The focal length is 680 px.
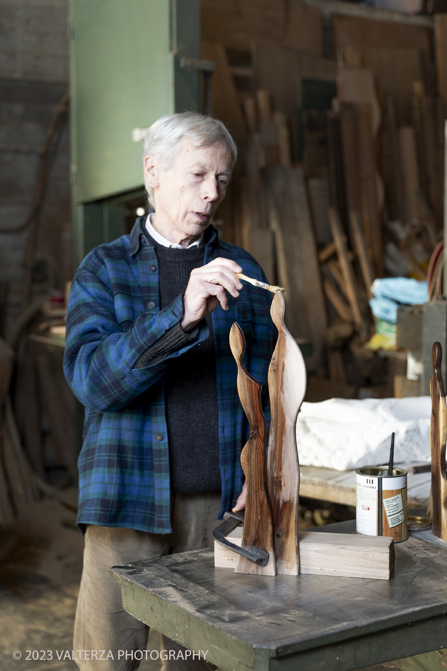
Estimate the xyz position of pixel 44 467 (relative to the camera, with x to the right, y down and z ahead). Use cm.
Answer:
(-134, 99, 512)

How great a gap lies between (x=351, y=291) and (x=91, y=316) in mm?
3735

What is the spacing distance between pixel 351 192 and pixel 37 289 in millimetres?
2535

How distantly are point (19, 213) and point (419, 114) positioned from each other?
3.40 meters

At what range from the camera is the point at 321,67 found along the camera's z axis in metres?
5.85

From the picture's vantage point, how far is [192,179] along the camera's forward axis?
1472mm

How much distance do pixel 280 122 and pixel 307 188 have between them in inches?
23.7

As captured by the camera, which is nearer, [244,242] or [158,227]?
[158,227]

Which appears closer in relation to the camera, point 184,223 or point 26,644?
point 184,223

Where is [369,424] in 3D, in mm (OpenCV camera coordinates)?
(408, 249, 1903)

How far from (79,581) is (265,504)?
8.32 feet

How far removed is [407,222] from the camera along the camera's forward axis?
218 inches

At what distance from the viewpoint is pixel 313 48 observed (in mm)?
5926

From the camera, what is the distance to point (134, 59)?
9.62ft

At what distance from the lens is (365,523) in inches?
52.2

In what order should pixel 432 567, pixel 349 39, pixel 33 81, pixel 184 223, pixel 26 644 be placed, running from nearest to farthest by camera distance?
pixel 432 567
pixel 184 223
pixel 26 644
pixel 33 81
pixel 349 39

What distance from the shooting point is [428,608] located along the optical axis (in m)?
1.05

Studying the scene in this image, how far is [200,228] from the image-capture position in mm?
1544

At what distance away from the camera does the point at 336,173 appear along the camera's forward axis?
5410 mm

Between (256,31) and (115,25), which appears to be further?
(256,31)

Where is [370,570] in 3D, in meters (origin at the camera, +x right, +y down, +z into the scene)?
(0.25, 0.40, 1.16)

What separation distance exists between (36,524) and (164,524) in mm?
3007

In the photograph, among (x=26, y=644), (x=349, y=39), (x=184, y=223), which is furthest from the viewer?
(x=349, y=39)
